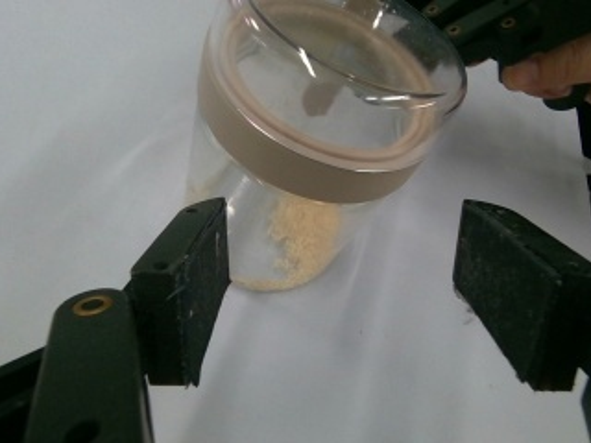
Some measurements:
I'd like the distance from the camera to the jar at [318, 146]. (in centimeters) 11.2 cm
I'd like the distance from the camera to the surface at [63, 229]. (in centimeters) 17.4 cm
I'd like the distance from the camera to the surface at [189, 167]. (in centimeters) 20.5 cm
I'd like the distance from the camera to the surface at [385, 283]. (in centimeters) 20.9 cm
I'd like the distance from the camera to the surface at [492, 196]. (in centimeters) 26.8 cm
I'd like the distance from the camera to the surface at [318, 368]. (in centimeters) 17.6 cm
